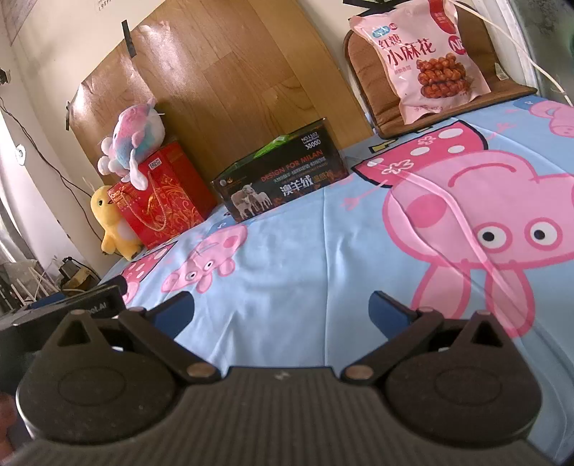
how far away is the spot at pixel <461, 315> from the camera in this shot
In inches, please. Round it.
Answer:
Roughly 5 inches.
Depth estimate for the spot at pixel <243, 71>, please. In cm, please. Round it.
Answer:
Looks like 51 centimeters.
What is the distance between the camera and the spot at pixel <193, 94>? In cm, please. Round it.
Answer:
About 55 centimeters from the camera.
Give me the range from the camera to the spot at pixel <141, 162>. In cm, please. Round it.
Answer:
The spot at pixel <141, 162> sits about 53 centimeters away.
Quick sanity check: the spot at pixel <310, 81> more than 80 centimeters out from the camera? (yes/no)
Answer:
No.
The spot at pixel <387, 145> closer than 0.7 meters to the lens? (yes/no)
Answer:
Yes.
